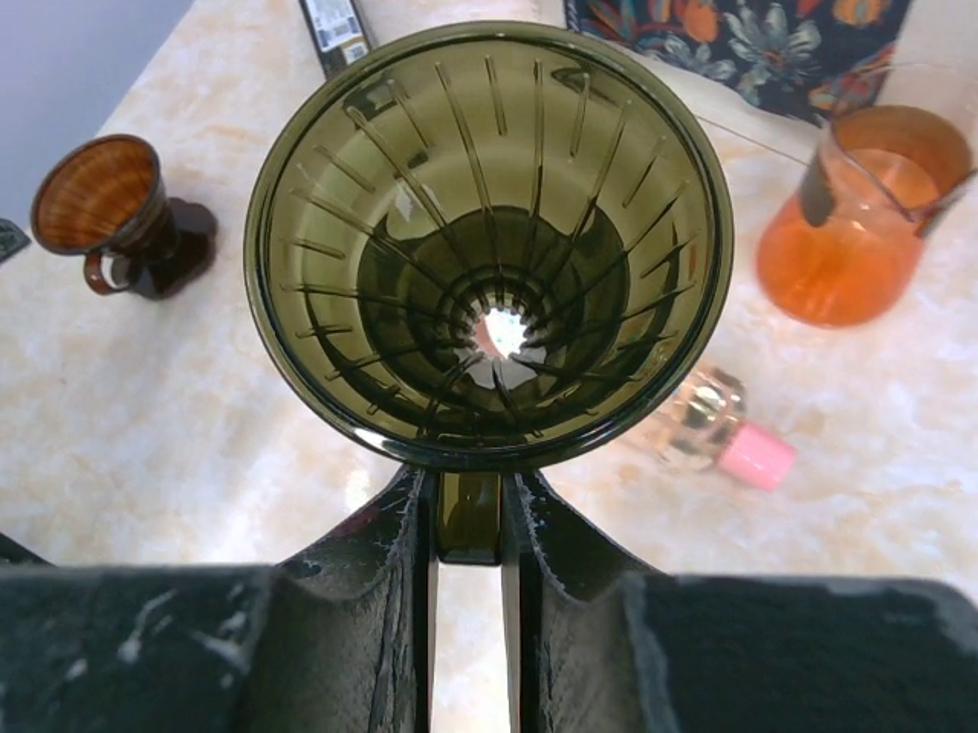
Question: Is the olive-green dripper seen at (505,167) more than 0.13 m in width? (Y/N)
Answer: N.

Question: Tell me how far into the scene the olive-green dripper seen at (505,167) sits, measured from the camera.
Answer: Relative to the camera, the olive-green dripper seen at (505,167) sits at a depth of 154 mm.

